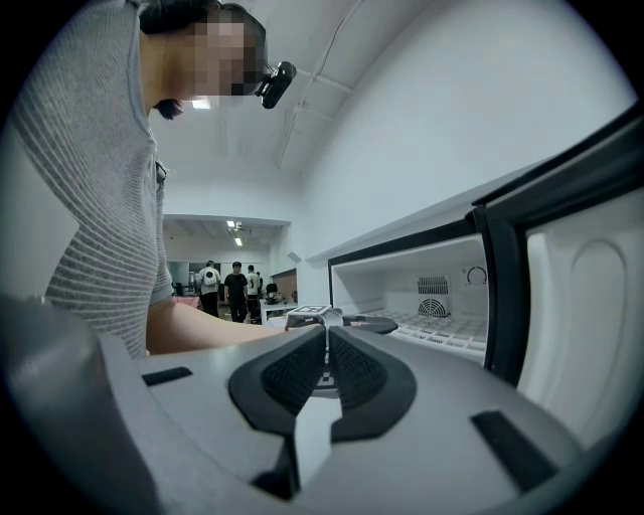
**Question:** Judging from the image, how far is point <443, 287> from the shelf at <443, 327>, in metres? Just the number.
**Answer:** 0.116

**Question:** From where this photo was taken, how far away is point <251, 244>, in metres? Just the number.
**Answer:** 4.169

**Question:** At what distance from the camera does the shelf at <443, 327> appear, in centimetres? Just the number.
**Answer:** 25.2

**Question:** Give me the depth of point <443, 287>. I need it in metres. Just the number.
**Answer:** 0.329

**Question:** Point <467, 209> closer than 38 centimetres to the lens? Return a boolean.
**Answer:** false

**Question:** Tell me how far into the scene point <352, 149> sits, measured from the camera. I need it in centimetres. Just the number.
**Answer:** 118.0

